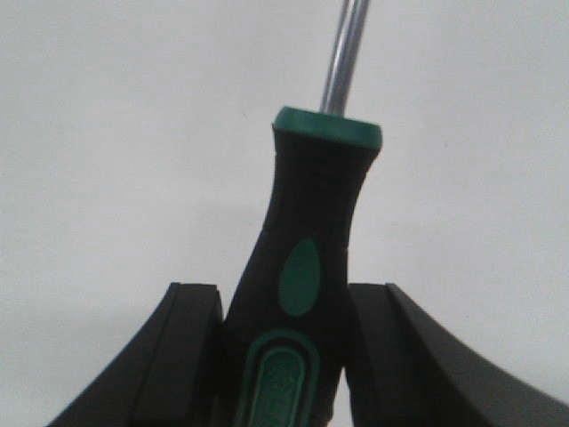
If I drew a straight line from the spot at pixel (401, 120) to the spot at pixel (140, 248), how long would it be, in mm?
135 mm

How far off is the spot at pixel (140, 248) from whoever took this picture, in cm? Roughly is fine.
20 cm

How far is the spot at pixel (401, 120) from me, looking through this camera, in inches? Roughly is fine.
8 in

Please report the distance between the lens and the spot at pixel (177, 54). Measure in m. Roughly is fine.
0.20 m

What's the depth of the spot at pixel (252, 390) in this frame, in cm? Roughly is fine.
10 cm

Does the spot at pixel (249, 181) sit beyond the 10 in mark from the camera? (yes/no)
no

